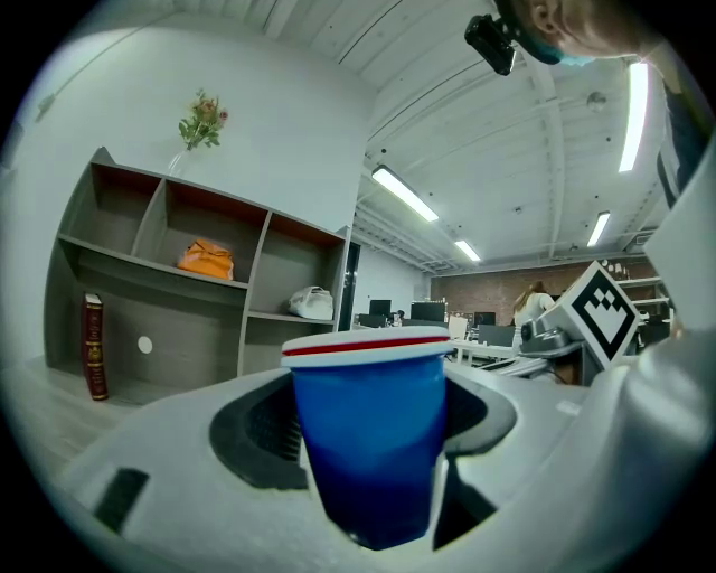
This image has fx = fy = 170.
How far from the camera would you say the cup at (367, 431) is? About 0.064 metres from the camera.
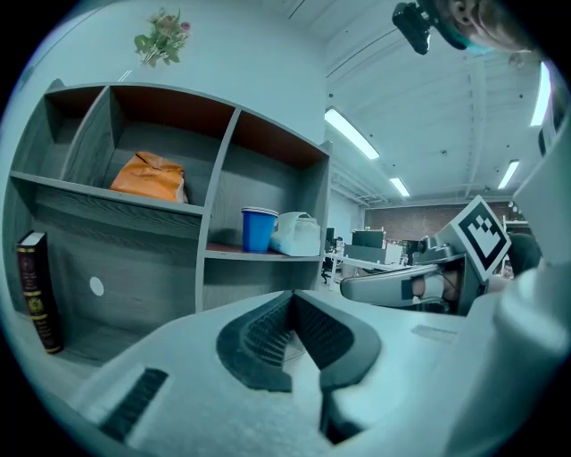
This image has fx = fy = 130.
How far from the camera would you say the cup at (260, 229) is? About 0.256 metres from the camera.
